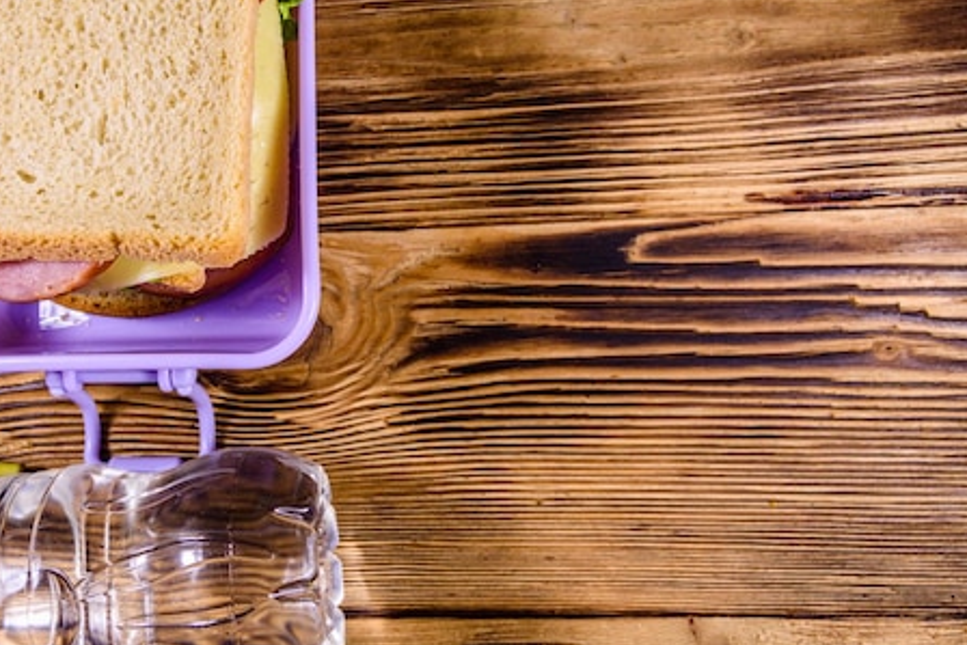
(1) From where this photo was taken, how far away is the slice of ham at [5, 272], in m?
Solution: 0.547m, roughly.
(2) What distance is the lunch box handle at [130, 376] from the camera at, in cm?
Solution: About 59.1cm.
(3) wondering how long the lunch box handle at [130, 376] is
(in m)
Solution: It comes to about 0.051m.
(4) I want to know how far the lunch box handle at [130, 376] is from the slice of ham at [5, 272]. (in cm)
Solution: ~6.5cm
